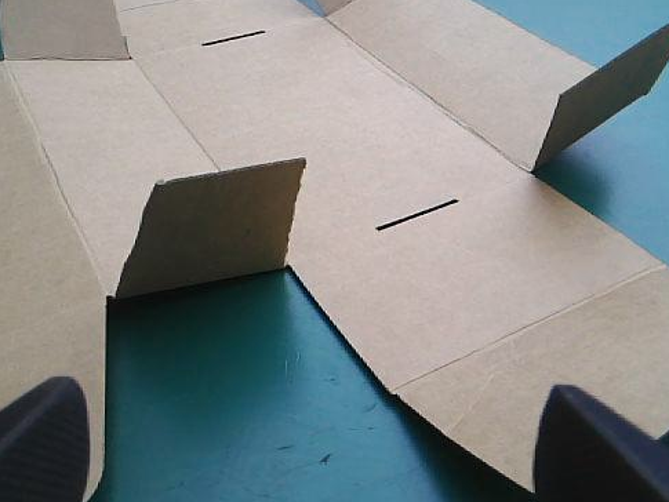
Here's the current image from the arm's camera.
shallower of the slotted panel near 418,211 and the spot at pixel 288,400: spot at pixel 288,400
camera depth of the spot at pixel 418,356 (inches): 13
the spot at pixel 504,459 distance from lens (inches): 10
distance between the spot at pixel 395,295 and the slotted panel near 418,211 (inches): 3
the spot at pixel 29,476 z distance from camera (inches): 4
